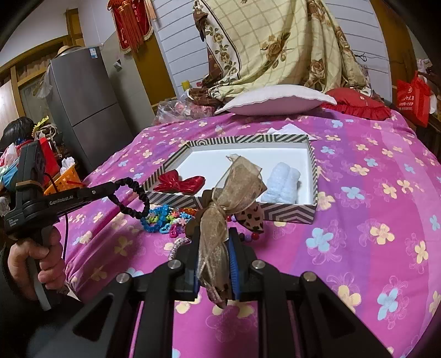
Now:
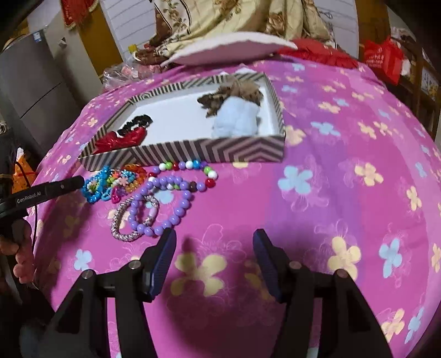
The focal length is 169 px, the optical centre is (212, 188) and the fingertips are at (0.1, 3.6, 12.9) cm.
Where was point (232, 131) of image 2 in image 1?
[278, 198]
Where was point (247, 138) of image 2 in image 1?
[288, 205]
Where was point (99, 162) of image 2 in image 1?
[159, 199]
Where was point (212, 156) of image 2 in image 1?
[259, 215]
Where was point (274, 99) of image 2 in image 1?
[313, 166]
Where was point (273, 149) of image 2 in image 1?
[306, 214]
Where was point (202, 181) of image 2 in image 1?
[249, 234]
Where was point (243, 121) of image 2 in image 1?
[287, 189]
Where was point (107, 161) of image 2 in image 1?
[168, 200]
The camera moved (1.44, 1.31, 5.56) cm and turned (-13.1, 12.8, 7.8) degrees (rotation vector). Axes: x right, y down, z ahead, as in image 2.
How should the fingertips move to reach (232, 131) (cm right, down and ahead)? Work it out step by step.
Match in image 1: (278, 198)
Lens distortion: too large to triangulate
Estimated depth ≈ 17.5 cm
Right of the camera ≈ 2.2 cm
Down from the camera ≈ -6.2 cm
From the fingertips = (right, down, depth) - fingertips = (2.2, -6.2, 17.5) - (0.1, 3.6, 12.9) = (2.1, -9.8, 4.6) cm
Between the fingers? no
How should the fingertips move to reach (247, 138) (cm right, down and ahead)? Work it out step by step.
Match in image 1: (288, 205)
Lens distortion: too large to triangulate
Estimated depth ≈ 15.7 cm
Right of the camera ≈ 3.4 cm
Down from the camera ≈ -4.9 cm
From the fingertips = (right, down, depth) - fingertips = (3.4, -4.9, 15.7) - (0.1, 3.6, 12.9) = (3.3, -8.5, 2.8) cm
Between the fingers? no
